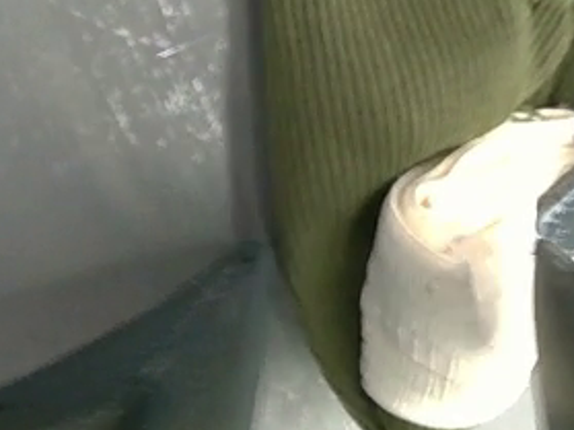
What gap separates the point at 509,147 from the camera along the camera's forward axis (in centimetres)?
15.7

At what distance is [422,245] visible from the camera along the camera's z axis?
0.477 feet

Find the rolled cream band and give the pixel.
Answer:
[461,311]

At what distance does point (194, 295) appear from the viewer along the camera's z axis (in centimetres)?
11.9

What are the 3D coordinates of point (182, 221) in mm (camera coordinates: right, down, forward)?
(-18, 1, 147)

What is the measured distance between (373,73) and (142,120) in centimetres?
4.2

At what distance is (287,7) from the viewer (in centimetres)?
14.3

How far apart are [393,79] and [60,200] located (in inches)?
2.40

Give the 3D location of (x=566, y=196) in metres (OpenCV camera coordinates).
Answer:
(0.059, -0.004, 0.165)

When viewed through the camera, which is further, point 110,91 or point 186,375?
point 110,91

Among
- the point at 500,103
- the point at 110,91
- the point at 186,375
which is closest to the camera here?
the point at 186,375

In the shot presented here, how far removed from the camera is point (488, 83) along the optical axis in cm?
15.2

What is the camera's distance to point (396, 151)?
0.149 meters

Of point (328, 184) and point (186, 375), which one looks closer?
point (186, 375)

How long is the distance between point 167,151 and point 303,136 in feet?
0.080

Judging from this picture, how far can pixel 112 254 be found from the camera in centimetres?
14.1

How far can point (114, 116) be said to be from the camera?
0.446 ft

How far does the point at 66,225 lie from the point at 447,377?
7.3 cm
